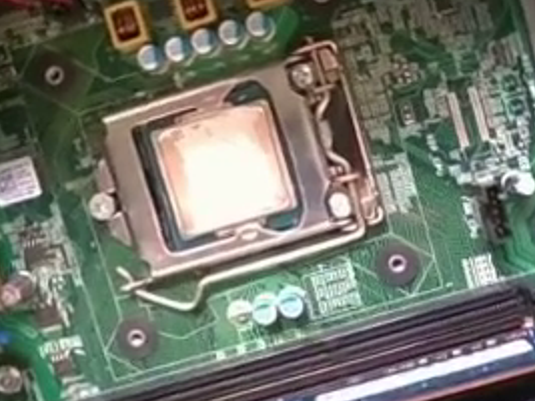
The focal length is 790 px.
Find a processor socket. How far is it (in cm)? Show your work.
Position in the image: (229, 171)
Opposite edges: (109, 216), (358, 133)
Apparent span = sqrt((358 - 109)^2 + (216 - 133)^2) = 262 px
Actual span ≈ 7.1 cm
Depth = focal length * actual span / apparent span = 790 * 7.1 / 262 = 21.4 cm
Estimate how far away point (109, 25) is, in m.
0.206
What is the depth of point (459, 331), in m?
0.213
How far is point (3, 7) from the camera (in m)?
0.211
